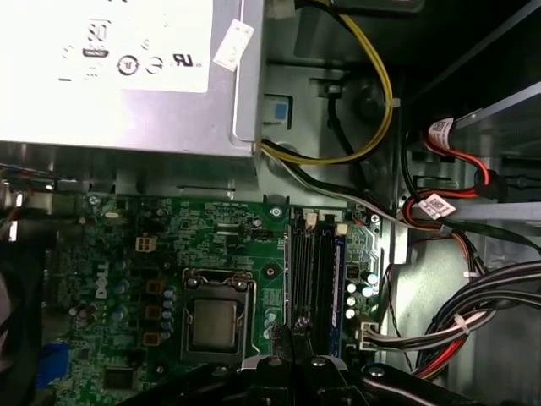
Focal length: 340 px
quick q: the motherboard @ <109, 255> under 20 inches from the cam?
yes

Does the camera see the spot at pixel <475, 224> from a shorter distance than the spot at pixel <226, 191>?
yes

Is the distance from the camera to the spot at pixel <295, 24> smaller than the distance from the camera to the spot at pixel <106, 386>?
yes

